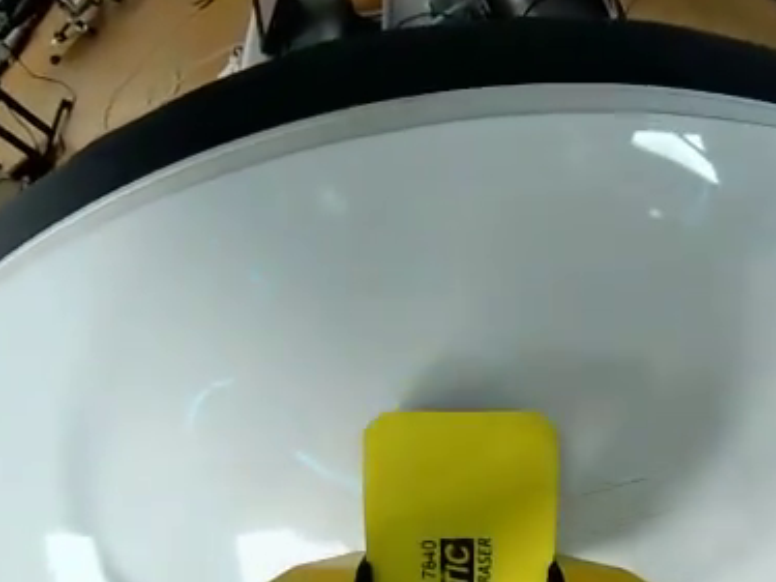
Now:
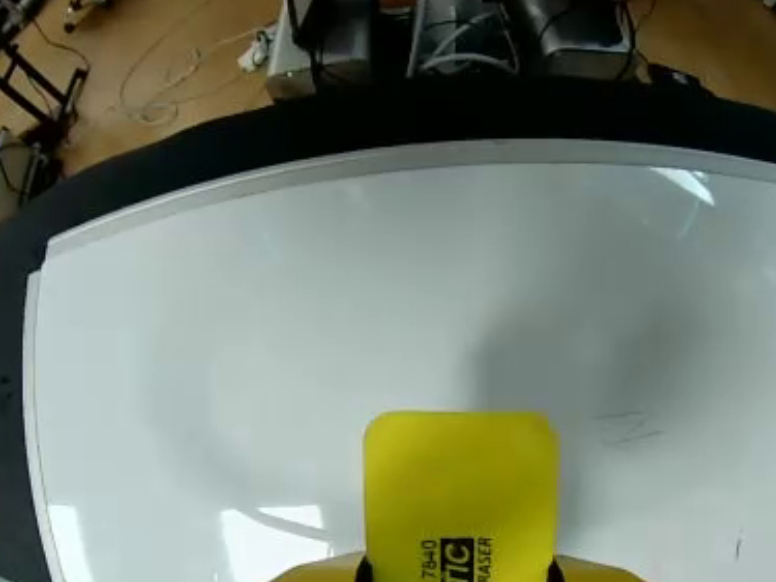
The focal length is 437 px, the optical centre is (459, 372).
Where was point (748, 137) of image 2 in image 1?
[764, 80]
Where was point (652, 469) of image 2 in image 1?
[660, 556]
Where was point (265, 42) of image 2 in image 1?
[240, 55]
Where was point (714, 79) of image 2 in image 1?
hidden
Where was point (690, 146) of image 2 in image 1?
[690, 88]
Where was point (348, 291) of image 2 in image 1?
[215, 327]
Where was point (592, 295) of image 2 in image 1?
[561, 304]
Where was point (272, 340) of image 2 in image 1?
[138, 397]
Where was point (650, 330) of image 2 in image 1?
[654, 351]
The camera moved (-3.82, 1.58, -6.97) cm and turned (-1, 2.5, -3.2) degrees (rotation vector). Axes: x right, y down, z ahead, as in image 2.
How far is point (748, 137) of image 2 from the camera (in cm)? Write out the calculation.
Same point in image 1: (764, 80)
Lens distortion: too large to triangulate
Depth ≈ 22.5 cm
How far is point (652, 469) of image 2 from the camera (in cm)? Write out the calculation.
Same point in image 1: (660, 556)
Lens distortion: too large to triangulate
Depth ≈ 20.4 cm
